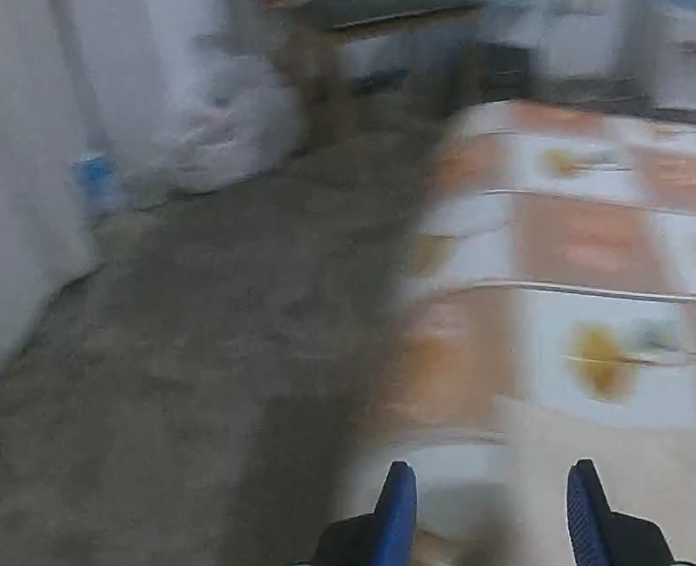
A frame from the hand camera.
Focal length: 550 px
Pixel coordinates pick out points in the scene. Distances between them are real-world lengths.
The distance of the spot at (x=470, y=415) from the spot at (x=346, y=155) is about 118 cm.
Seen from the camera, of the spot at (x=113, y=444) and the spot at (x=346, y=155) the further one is the spot at (x=346, y=155).
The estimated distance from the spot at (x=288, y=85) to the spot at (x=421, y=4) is 48 cm.
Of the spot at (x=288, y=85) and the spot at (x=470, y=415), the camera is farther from the spot at (x=288, y=85).
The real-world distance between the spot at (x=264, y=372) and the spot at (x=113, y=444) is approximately 31 cm.
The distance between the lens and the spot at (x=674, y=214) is 33 cm.
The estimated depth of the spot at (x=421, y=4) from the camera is 119 cm.
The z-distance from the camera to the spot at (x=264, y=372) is 95 cm.
